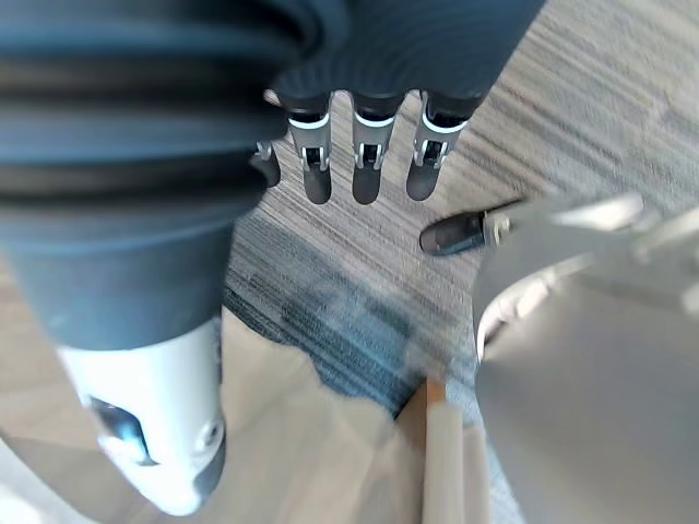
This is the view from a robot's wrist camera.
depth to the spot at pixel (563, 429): 0.164 m
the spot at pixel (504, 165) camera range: 0.522 m
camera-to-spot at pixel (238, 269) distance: 0.631 m
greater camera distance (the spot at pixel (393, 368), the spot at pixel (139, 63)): the spot at pixel (393, 368)
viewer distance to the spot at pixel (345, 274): 0.605 m
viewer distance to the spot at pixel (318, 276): 0.613 m
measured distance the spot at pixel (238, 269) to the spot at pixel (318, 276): 0.156 m
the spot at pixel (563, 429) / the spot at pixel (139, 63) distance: 0.211 m
